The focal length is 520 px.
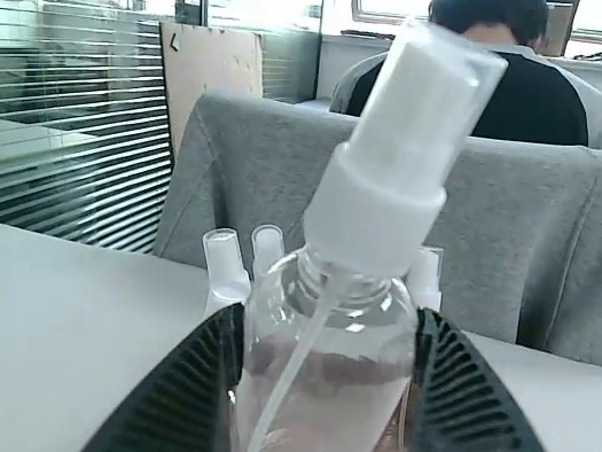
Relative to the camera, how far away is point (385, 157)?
9.6 cm

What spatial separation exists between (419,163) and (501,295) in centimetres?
43.5

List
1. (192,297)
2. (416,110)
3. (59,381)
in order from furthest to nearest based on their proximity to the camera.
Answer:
(192,297)
(59,381)
(416,110)

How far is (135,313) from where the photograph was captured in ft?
1.679

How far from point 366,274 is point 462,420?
3.4cm

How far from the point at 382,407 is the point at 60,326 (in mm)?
423

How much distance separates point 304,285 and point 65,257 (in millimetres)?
546

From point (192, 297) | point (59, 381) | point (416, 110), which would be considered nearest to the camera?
point (416, 110)

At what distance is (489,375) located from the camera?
0.328 feet

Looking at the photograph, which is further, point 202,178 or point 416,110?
point 202,178

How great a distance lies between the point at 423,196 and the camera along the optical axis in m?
0.099

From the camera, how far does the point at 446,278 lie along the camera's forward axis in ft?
1.648

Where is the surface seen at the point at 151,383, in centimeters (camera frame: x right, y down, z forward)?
(-2.8, 2.9, 9.8)

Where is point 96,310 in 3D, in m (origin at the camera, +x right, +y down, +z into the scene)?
(-0.196, 0.081, 0.510)

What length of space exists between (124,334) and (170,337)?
0.040 meters

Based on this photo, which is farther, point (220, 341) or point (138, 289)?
point (138, 289)

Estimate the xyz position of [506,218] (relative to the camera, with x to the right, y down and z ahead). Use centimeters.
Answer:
(18.6, -0.7, 46.0)

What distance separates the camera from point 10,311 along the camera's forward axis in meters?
0.483

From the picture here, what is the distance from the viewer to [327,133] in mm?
491

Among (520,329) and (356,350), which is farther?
(520,329)

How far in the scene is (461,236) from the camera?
0.481m

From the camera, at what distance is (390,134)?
95mm

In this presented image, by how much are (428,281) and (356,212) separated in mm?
200
